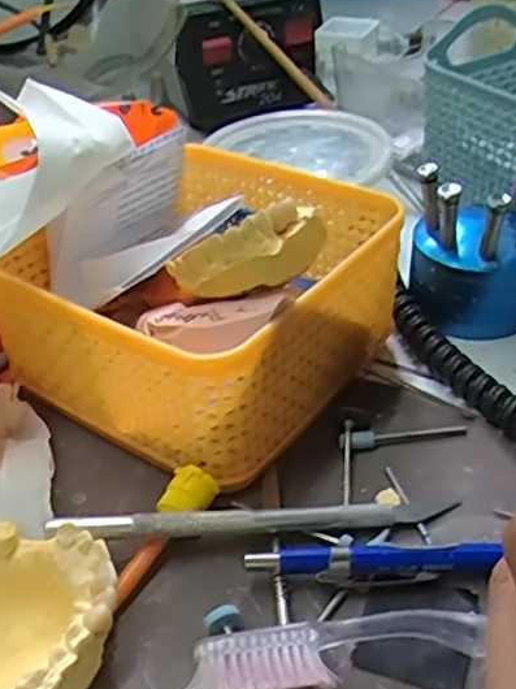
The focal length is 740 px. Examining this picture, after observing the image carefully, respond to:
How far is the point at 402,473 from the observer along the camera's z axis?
27.1 centimetres

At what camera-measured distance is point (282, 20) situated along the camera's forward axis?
0.520m

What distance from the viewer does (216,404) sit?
240 millimetres

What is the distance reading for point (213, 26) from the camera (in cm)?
50.3

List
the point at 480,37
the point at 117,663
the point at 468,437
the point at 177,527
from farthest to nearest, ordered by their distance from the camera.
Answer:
the point at 480,37, the point at 468,437, the point at 177,527, the point at 117,663

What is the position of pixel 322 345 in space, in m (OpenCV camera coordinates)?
(0.024, 0.000, 0.274)

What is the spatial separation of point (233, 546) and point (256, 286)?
10.0 centimetres

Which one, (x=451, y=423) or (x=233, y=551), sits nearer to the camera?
(x=233, y=551)

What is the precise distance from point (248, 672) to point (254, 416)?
0.085m

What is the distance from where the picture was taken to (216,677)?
19.6 cm

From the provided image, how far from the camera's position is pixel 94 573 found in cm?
21.5

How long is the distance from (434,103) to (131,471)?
9.48 inches

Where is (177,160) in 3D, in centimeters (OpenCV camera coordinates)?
(-3.7, -8.4, 34.7)

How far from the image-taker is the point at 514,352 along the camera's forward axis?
1.082 feet

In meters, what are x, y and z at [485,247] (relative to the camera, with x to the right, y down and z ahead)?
(0.095, -0.040, 0.313)

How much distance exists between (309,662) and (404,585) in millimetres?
46

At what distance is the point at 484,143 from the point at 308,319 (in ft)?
0.531

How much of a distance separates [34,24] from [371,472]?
39.9 centimetres

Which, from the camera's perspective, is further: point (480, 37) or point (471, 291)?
point (480, 37)

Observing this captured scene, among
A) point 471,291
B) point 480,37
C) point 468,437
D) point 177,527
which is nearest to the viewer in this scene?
point 177,527

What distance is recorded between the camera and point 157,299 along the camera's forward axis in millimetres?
329

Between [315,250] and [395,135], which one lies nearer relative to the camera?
[315,250]

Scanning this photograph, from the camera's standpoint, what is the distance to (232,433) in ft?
0.814
